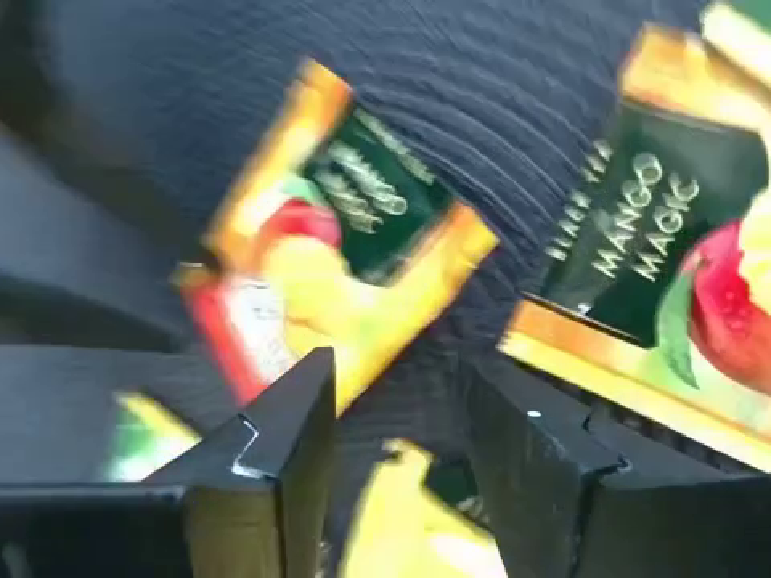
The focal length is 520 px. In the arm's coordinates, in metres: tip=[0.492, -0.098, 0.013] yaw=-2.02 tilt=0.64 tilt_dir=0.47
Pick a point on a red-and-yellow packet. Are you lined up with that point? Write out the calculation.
Red-and-yellow packet: at (328, 240)
Spot straight below the gripper: (429, 368)
Error right in the picture ~ -0.026 m
Error up in the picture ~ 0.031 m
Picture right, in the arm's axes = (cos(yaw), sin(yaw)) = (cos(-2.02), sin(-2.02)) = (-0.434, -0.901)
Picture up, in the arm's axes = (-sin(yaw), cos(yaw)) = (0.901, -0.434)
Move = error right * picture right + error up * picture up = -0.026 * (-0.434, -0.901) + 0.031 * (0.901, -0.434) = (0.039, 0.010) m
Goal = tip + move = (0.492, -0.098) + (0.039, 0.010) = (0.531, -0.088) m
Length of the move = sqrt(0.039**2 + 0.010**2) = 0.040 m
Lined up (within 0.02 m)? 0.040 >= 0.02, so no
